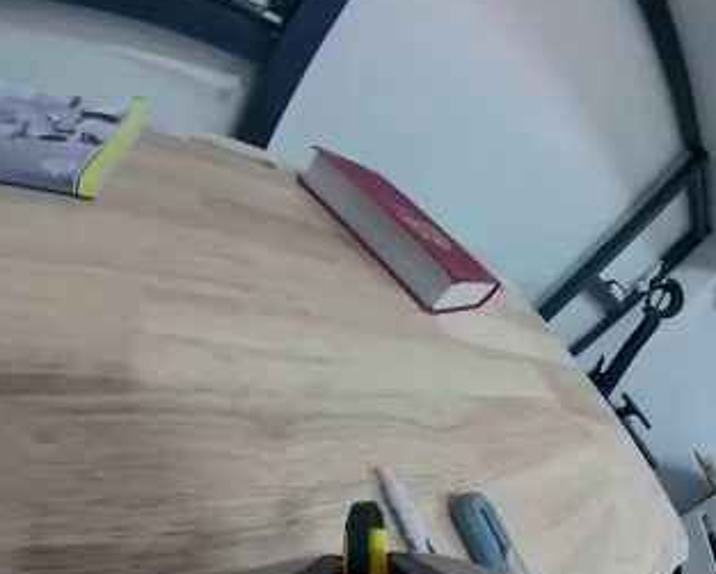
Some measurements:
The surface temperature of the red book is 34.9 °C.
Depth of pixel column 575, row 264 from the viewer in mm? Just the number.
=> 1703
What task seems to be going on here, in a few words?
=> Possibly picking up a tabletop item
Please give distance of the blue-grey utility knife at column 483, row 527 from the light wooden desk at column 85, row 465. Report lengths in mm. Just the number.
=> 199
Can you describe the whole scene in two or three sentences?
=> A tilted, slightly blurry view looks across a light wooden tabletop. A thick dark red book lies near the far edge, with a grey and yellow book-like item to the left and a white pen-like object and a blue-grey tool close to the camera. Behind the table are pale surfaces and dark frame bars, and a black and yellow tip pokes in at the bottom edge.
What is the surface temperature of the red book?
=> The red book's surface temperature is 34.9 °C.
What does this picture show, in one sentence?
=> It shows a light wooden table with a thick red book, a second book-like item with a yellow edge, a white pen-like object and a blue-grey tool on it.
